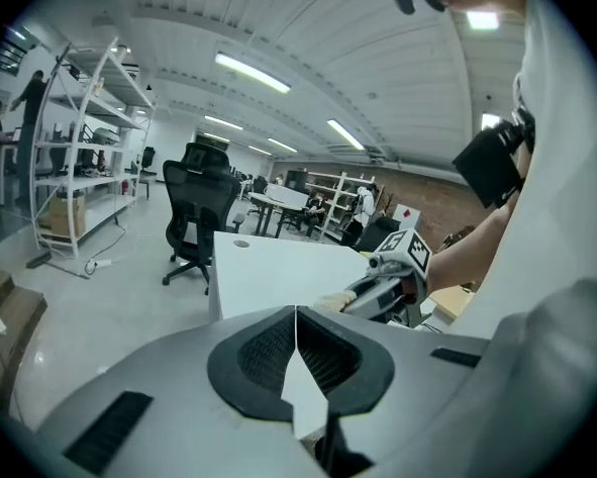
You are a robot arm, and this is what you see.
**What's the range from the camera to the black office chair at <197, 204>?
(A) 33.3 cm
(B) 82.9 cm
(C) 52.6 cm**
B

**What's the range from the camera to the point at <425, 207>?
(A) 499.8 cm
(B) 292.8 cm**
B

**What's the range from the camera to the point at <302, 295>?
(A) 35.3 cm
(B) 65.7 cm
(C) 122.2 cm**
A

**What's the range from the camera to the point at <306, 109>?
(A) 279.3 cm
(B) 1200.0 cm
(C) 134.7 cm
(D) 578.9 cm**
A

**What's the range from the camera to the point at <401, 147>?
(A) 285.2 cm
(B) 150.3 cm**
A

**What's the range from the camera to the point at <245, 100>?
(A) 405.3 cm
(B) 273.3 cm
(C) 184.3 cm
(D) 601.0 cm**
B

